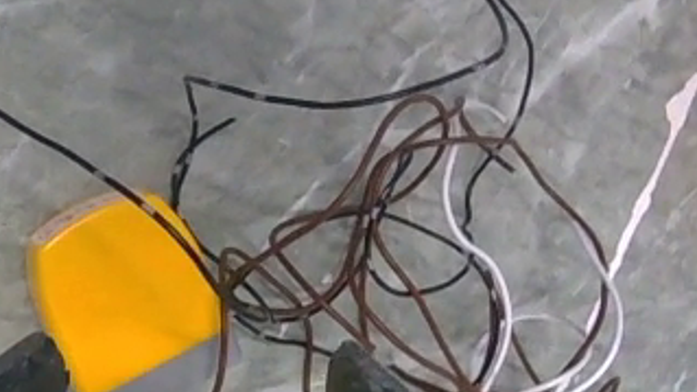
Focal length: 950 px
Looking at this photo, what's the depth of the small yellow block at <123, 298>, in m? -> Depth: 0.230 m.
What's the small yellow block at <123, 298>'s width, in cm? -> Around 3.9 cm across.
